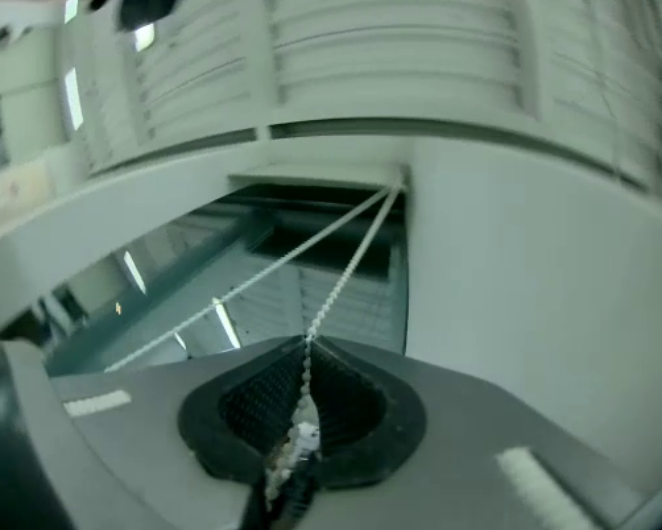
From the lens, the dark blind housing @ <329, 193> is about 104.1 centimeters away.
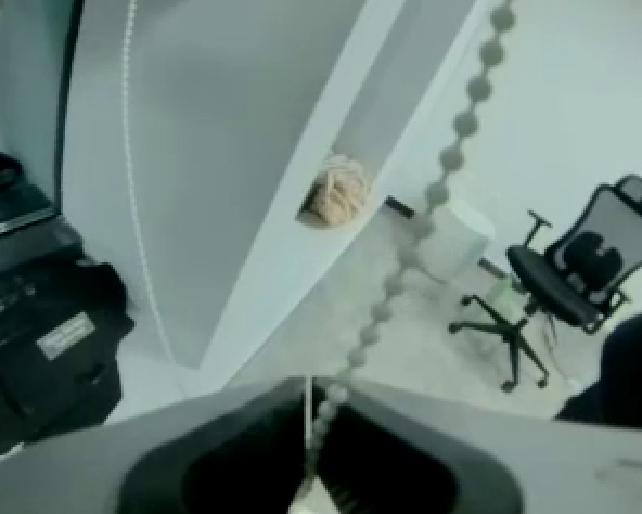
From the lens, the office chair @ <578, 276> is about 164.1 centimeters away.
